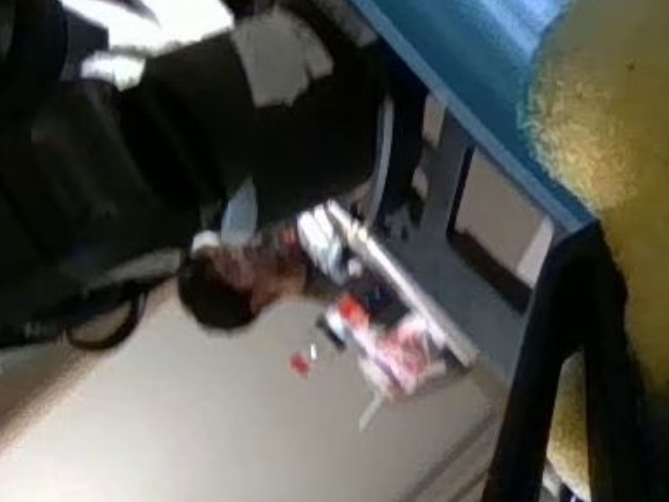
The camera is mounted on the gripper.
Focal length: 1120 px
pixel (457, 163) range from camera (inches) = 18.5
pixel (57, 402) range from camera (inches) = 147.6
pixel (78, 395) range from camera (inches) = 148.9
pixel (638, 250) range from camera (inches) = 4.2
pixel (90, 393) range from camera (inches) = 149.4
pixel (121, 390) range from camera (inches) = 151.2
